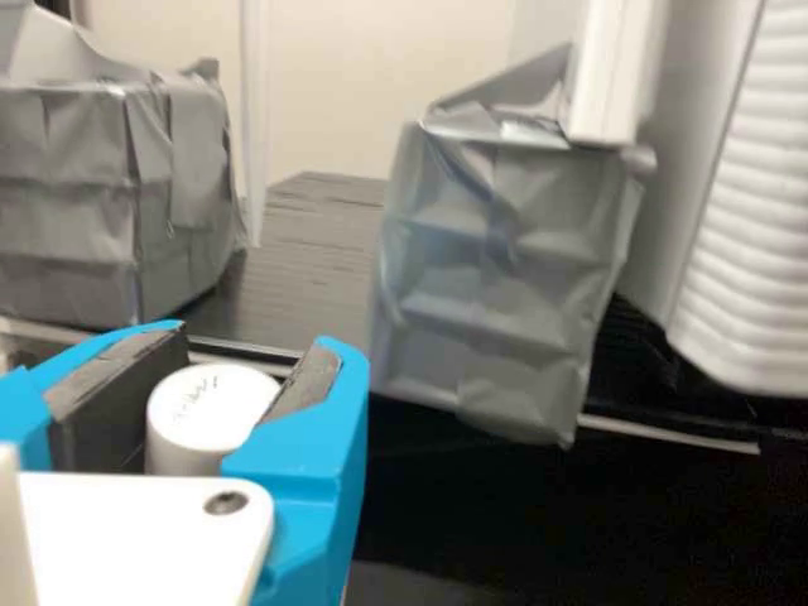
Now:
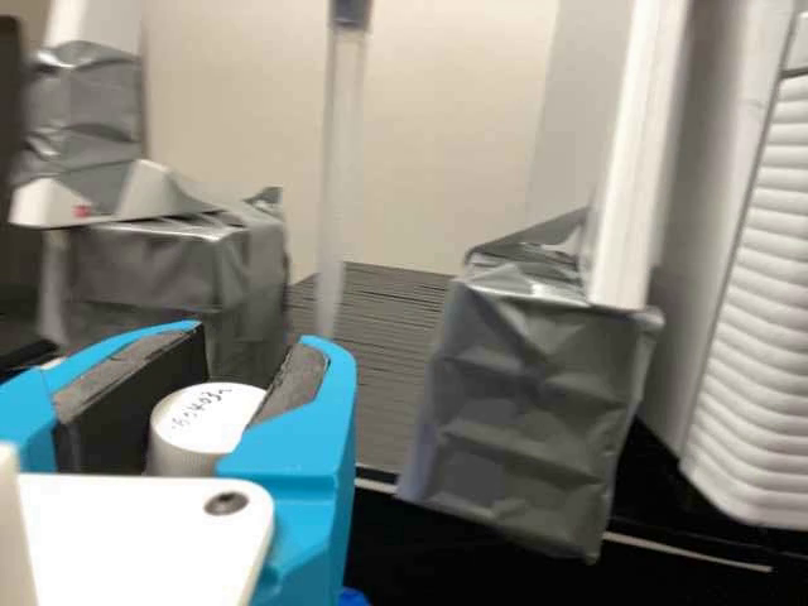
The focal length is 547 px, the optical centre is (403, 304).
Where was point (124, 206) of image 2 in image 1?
[16, 60]
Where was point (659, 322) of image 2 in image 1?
[651, 163]
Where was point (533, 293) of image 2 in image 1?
[502, 134]
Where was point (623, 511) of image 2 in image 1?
[600, 393]
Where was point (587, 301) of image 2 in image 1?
[566, 138]
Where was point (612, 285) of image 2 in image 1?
[597, 113]
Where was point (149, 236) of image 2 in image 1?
[44, 93]
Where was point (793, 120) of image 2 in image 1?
out of view
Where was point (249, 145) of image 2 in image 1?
[198, 40]
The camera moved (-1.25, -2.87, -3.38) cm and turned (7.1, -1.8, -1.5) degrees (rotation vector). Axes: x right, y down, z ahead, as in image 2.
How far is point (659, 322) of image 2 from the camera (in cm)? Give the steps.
Same point in image 1: (651, 163)
Lens distortion: small
Without the rotation = (651, 163) rotated by (-7.1, 1.8, 1.5) degrees = (669, 239)
Shift in y = 239 − 322 = -83 px
Pixels from centre = 239 − 304 = -65 px
Depth = (focal length × move down − pixels from centre × move ahead) ÷ shift = (547 × (-2.87) − (-65) × (-3.38)) ÷ (-83) = (-1569.89 − 219.7) ÷ (-83) = -1789.59 ÷ (-83) = 21.6 cm
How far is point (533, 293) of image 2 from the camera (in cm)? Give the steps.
Same point in image 1: (502, 134)
Lens distortion: small
Without the rotation = (502, 134) rotated by (-7.1, 1.8, 1.5) degrees = (520, 208)
Shift in y = 208 − 293 = -85 px
Pixels from centre = 208 − 304 = -96 px
Depth = (focal length × move down − pixels from centre × move ahead) ÷ shift = (547 × (-2.87) − (-96) × (-3.38)) ÷ (-85) = (-1569.89 − 324.48) ÷ (-85) = -1894.37 ÷ (-85) = 22.3 cm
